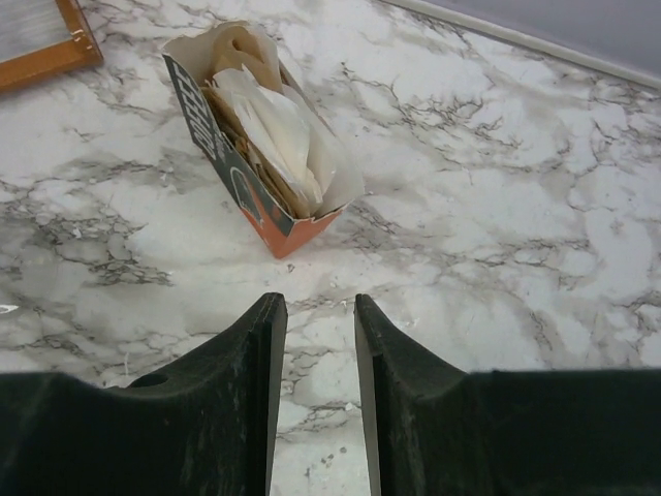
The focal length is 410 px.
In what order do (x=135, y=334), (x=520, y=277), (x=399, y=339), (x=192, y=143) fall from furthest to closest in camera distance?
(x=520, y=277) > (x=192, y=143) > (x=135, y=334) > (x=399, y=339)

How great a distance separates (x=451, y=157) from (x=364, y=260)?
137 mm

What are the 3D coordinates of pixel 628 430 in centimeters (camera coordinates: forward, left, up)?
(3.0, -2.2, -1.3)

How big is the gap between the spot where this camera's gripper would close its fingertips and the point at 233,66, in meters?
0.152

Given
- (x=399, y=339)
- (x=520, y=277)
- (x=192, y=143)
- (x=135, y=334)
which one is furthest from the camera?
(x=520, y=277)

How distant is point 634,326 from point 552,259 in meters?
0.110

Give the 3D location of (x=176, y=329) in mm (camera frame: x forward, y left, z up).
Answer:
(347, 135, -67)

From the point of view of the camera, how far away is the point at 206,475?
0.067 metres

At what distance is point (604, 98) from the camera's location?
434 mm

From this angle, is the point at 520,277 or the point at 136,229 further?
the point at 520,277

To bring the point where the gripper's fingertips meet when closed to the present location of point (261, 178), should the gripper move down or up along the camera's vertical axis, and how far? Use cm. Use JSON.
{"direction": "up", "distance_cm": 6.3}

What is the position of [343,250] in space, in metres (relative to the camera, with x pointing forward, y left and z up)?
(0.375, -0.009, 0.000)

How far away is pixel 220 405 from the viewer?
2.74 inches

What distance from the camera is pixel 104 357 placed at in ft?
1.104

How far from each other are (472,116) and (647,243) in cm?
22.8

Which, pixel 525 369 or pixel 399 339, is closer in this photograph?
pixel 399 339

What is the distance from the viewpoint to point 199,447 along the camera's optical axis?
0.198 ft

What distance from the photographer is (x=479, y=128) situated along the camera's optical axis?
40.9 cm

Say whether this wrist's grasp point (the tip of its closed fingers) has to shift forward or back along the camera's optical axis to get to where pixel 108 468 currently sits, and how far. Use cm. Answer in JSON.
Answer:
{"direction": "back", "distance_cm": 10.6}

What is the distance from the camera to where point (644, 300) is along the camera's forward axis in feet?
1.349

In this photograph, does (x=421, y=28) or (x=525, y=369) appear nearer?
(x=525, y=369)

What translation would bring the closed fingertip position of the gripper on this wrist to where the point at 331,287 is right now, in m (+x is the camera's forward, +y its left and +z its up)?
(0.220, -0.003, -0.014)

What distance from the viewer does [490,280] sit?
391 mm

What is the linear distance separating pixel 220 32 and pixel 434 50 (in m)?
0.260

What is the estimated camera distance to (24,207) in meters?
0.341

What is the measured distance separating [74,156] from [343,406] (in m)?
0.323

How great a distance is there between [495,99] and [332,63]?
0.564ft
